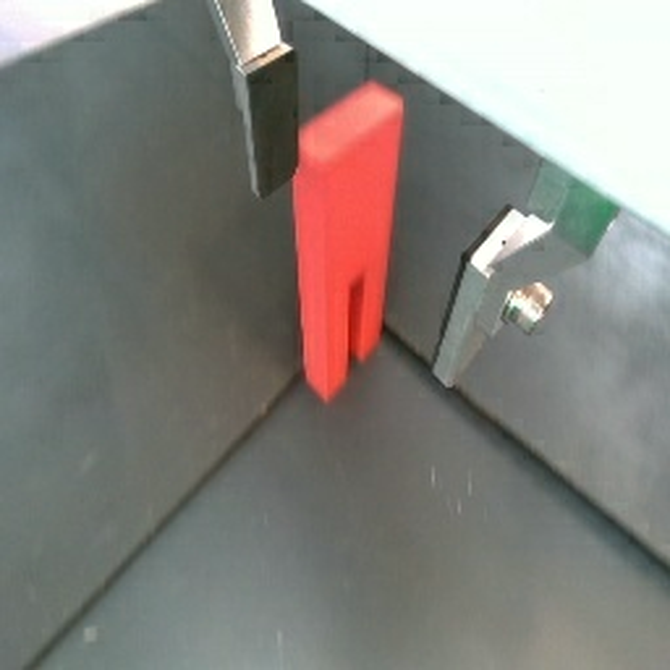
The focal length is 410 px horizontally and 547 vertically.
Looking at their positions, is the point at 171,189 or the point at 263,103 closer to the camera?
the point at 263,103

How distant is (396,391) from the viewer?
0.311 m

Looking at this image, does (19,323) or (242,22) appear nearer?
(242,22)

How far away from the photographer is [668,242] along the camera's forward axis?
9.59 inches

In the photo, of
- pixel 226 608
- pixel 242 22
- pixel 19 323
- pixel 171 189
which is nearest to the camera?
pixel 242 22

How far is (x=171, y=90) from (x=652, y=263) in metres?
0.310

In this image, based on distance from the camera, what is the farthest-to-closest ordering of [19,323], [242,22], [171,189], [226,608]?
[171,189], [226,608], [19,323], [242,22]

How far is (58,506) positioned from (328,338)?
17.1 centimetres

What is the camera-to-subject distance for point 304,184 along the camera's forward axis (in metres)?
0.208

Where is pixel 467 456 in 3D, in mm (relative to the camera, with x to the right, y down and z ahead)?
(97, 62, 284)

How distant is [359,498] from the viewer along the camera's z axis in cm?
27.1

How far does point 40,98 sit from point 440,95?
0.875 feet

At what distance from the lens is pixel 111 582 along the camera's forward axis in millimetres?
245

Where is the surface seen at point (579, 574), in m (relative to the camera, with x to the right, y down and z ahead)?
(0.153, 0.108, 0.246)

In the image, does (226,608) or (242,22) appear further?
(226,608)

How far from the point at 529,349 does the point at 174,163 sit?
253 mm

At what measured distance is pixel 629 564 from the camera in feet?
0.814

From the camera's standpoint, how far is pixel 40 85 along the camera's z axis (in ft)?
0.731

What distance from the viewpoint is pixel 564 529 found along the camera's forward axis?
259mm

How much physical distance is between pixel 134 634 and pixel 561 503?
0.270 metres

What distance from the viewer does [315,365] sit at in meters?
0.295

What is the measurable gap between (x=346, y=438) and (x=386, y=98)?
16.8 centimetres

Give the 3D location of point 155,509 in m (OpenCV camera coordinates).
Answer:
(-0.107, 0.080, 0.254)
